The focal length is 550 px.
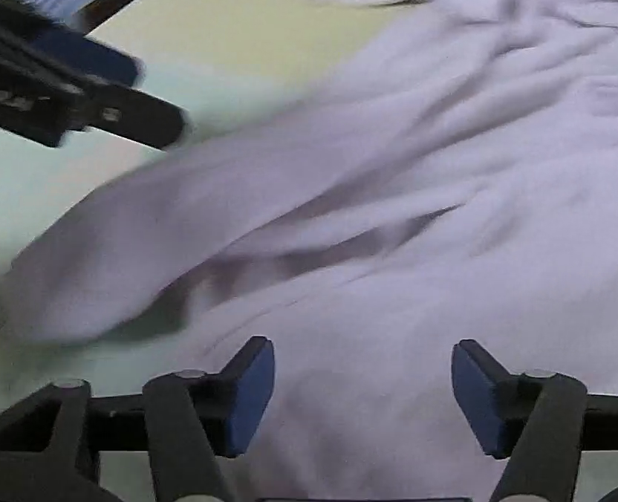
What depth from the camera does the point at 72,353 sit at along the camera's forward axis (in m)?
0.236

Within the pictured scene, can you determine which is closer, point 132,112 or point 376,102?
point 132,112

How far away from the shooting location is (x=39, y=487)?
2.33 inches

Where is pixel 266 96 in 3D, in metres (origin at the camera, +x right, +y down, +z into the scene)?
(-0.026, -0.090, 0.316)

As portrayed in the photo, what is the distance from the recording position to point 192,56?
0.364 m

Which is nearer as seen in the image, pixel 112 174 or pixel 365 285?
pixel 365 285

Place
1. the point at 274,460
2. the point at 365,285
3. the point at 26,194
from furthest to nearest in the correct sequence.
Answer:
the point at 26,194, the point at 365,285, the point at 274,460

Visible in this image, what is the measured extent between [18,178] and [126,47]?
0.140 m

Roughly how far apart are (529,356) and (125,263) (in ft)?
0.533

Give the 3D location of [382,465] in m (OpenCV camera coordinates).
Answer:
(0.023, 0.072, 0.174)

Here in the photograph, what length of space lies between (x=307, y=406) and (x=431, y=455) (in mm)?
48

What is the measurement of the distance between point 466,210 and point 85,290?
0.542 ft

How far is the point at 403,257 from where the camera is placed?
0.219 m

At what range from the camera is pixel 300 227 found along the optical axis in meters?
0.240

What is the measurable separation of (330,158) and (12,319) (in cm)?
16.7

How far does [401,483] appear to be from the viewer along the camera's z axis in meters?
0.168

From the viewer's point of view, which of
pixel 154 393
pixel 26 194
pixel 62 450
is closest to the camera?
pixel 62 450

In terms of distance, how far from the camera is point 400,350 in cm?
19.6

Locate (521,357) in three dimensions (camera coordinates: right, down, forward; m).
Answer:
(0.074, 0.039, 0.181)

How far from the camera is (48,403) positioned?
8.3 centimetres

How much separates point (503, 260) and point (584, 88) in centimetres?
11.9

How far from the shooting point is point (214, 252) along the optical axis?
0.737ft

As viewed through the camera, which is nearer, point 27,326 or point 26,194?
point 27,326
